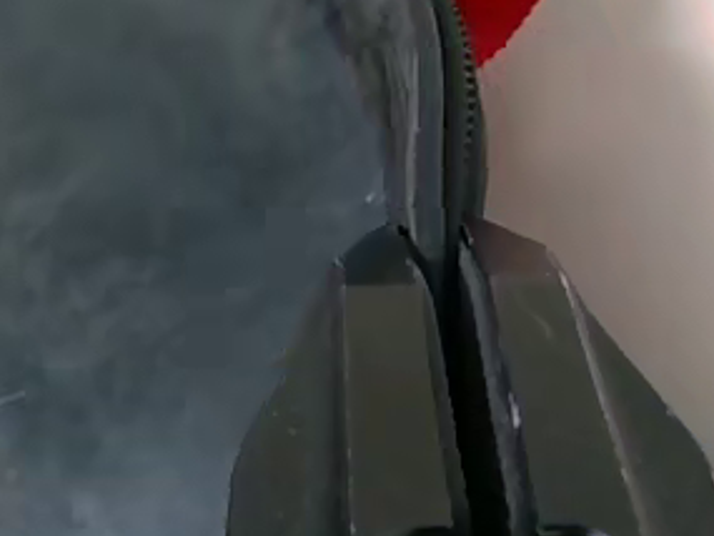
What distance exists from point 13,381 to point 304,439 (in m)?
0.07

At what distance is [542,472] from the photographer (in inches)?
2.61

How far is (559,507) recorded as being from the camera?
64 millimetres

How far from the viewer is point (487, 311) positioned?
0.255 ft

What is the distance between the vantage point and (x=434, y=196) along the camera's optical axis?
9.2 cm

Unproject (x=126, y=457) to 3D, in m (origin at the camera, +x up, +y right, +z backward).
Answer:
(-0.022, -0.027, -0.119)

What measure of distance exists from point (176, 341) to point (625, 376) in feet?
0.21

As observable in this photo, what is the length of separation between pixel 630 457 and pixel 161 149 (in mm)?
82

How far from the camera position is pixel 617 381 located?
0.07 meters

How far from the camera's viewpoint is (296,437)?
0.229 feet

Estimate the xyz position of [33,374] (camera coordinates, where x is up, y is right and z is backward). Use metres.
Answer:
(-0.014, -0.042, -0.130)

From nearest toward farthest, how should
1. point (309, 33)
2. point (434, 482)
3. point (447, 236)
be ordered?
point (434, 482), point (447, 236), point (309, 33)

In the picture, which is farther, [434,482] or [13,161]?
[13,161]

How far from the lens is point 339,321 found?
3.05 inches

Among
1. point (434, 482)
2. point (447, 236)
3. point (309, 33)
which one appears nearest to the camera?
point (434, 482)

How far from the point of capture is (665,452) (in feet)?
0.23

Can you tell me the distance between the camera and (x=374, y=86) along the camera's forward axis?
11.4 centimetres

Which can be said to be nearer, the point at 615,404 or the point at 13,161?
the point at 615,404

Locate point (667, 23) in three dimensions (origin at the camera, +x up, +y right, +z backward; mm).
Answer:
(38, 49, -153)

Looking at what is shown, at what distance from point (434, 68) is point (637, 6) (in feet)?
0.23

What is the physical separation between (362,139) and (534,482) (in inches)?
2.29

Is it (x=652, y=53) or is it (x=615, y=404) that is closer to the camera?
(x=615, y=404)
